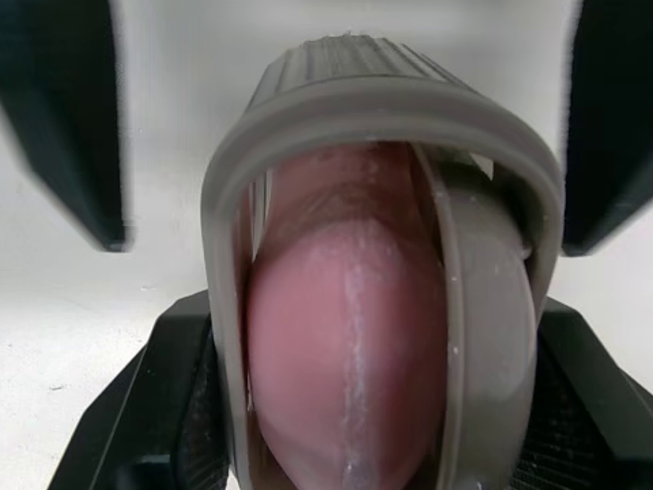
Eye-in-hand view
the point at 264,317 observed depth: 6.1 cm
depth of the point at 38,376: 14.7 cm
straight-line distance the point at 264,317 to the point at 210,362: 1.1 cm
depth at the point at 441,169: 6.3 cm
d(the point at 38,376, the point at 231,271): 11.5 cm
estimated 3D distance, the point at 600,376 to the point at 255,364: 4.1 cm
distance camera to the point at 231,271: 6.4 cm
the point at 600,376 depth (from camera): 6.4 cm
